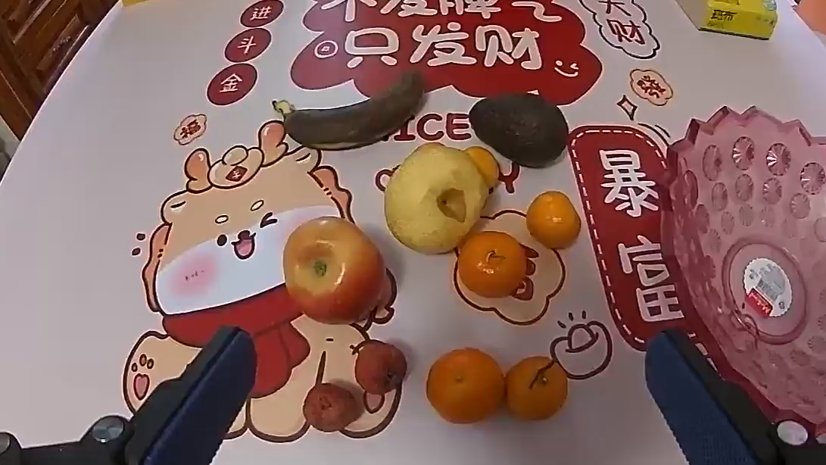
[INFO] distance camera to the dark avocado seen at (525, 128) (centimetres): 35
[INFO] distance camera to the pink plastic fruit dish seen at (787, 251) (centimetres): 33
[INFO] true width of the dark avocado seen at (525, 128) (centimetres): 6
